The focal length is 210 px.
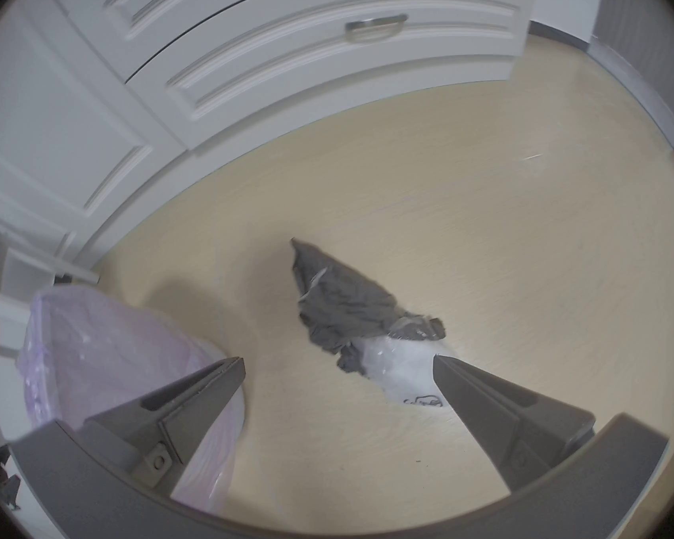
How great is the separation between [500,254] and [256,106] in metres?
0.458

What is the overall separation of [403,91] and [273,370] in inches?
22.50

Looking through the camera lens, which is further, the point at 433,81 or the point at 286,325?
the point at 433,81

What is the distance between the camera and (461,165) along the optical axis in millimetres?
279

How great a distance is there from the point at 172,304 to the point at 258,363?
0.724 ft

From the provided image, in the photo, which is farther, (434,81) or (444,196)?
(434,81)

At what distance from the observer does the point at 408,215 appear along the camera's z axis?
0.901ft

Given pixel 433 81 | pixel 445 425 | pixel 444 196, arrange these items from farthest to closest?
pixel 433 81 > pixel 444 196 > pixel 445 425

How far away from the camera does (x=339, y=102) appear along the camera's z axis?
339mm

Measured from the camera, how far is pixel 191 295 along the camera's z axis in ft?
1.047

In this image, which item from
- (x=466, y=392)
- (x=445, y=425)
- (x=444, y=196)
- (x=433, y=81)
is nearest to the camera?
(x=466, y=392)

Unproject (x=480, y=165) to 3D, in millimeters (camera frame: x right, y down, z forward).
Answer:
(236, -167, 272)

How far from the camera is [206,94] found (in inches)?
9.18

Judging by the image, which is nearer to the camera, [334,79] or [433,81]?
[334,79]

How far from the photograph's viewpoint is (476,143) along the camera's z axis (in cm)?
28.4

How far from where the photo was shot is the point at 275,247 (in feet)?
1.002

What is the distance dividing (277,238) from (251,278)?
72 mm

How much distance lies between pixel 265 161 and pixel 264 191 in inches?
3.07

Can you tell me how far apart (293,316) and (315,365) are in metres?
0.071

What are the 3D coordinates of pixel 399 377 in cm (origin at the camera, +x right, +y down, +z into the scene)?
(5.4, 9.4, 16.3)

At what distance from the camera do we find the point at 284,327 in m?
0.271

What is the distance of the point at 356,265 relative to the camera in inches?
10.64

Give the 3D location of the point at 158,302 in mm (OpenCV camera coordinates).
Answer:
(-362, 71, 332)
